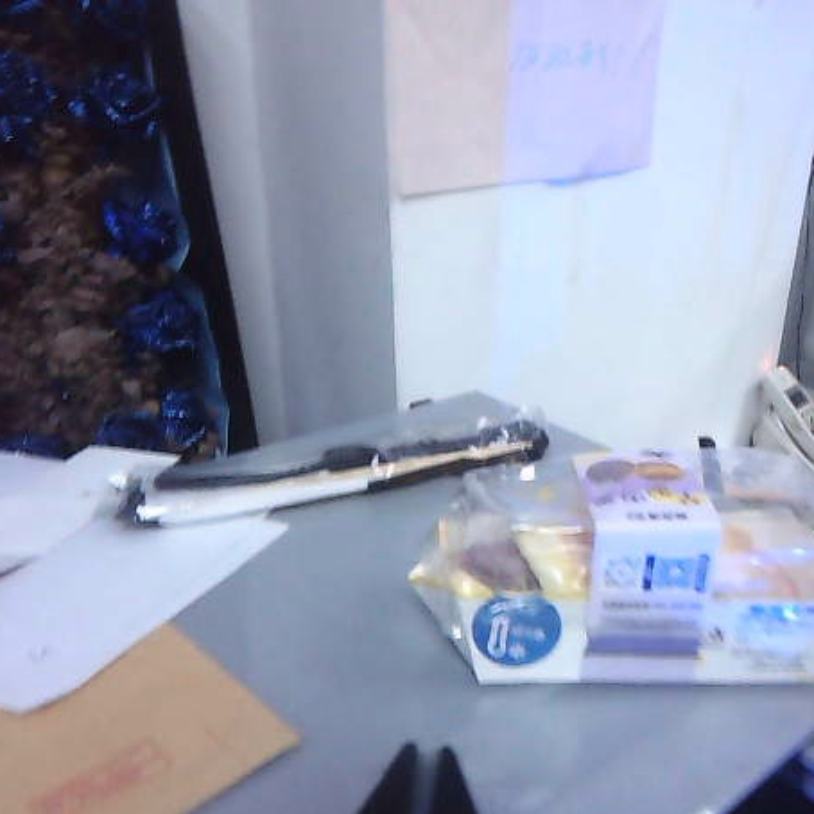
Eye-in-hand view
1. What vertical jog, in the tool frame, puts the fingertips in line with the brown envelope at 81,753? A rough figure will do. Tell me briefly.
Move 5 inches down.
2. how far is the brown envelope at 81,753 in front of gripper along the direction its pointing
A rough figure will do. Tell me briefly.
Still 4 inches.
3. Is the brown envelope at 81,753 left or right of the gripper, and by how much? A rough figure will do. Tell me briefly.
From here, 5 inches to the left.
